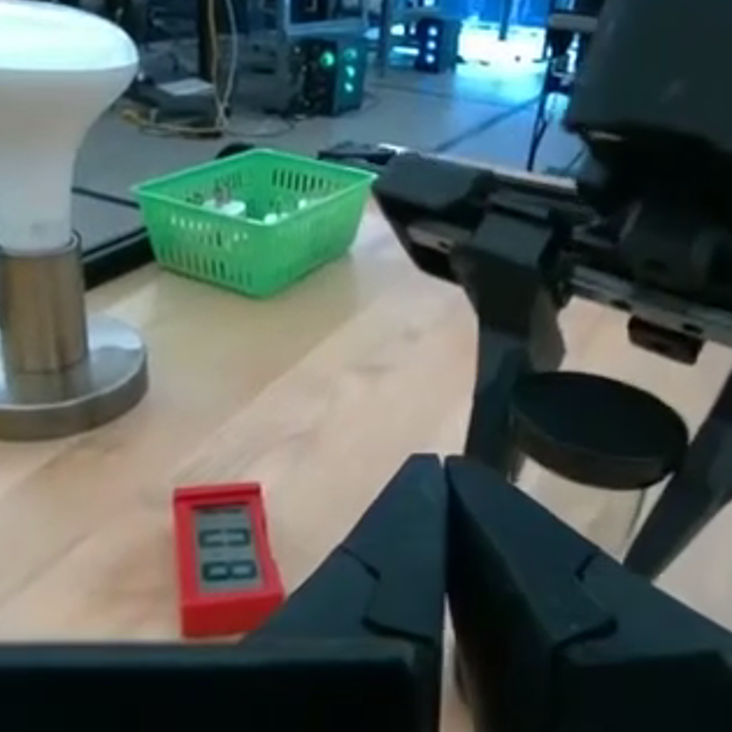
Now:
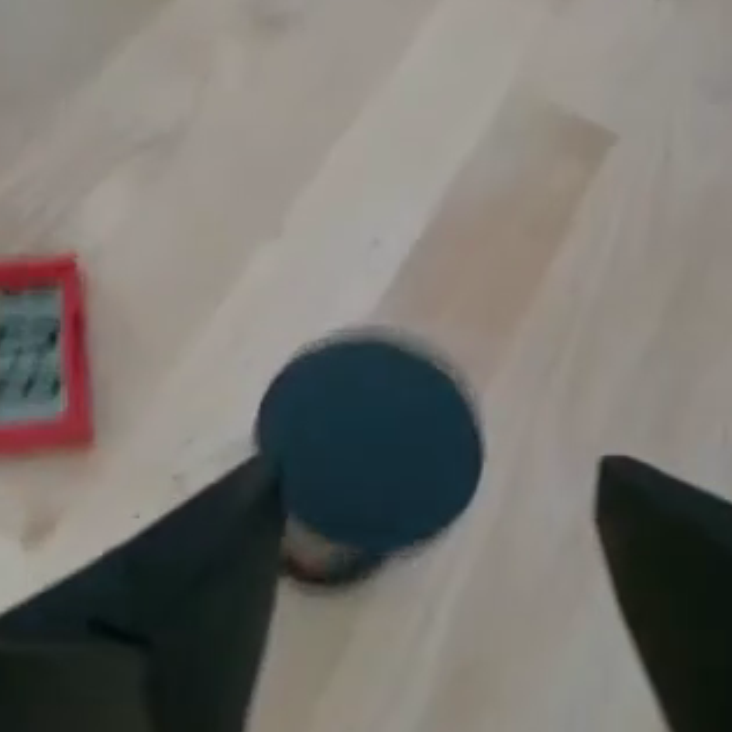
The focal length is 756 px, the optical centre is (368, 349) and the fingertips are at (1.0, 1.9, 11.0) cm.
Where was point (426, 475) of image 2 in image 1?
[641, 438]
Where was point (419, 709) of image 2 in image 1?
out of view
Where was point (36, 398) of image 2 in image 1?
[235, 577]
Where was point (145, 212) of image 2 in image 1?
[299, 473]
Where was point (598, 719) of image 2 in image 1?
out of view
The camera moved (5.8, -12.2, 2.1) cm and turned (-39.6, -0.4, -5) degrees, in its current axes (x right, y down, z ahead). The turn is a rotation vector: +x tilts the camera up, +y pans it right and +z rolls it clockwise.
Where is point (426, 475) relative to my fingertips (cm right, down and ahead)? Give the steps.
In image 1: (641, 438)
Lens distortion: small
Without the rotation = (641, 438) rotated by (39.6, 0.4, 5) degrees = (710, -108)
Shift in y = -108 - 475 = -583 px
Pixels from centre = -108 - 349 = -457 px
Depth = (focal length × move down - pixels from centre × move ahead) / shift = (756 × (-12.2) - (-457) × 2.1) / (-583) = (-9223.2 - (-959.7)) / (-583) = -8263.5 / (-583) = 14.2 cm
Right of the camera = (x - centre x) × depth / focal length = (426 - 368) × 14.2 / 756 = 1.1 cm
Down from the camera = (y - centre y) × depth / focal length = (475 - 349) × 14.2 / 756 = 2.4 cm
From the fingertips = (right, down, depth) - fingertips = (1.1, 2.4, 14.2) - (1.0, 1.9, 11.0) = (0.1, 0.5, 3.2) cm
Would closing now pinch that exact spot? no
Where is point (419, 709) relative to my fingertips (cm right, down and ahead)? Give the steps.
In image 1: out of view, so can't triangulate
Estimated depth ≈ 21.7 cm
Right of the camera = (x - centre x) × depth / focal length = (419 - 368) × 21.7 / 756 = 1.5 cm
Down from the camera = (y - centre y) × depth / focal length = (709 - 349) × 21.7 / 756 = 10.3 cm
From the fingertips = (right, down, depth) - fingertips = (1.5, 10.3, 21.7) - (1.0, 1.9, 11.0) = (0.5, 8.4, 10.7) cm
Would closing now pinch that exact spot? no
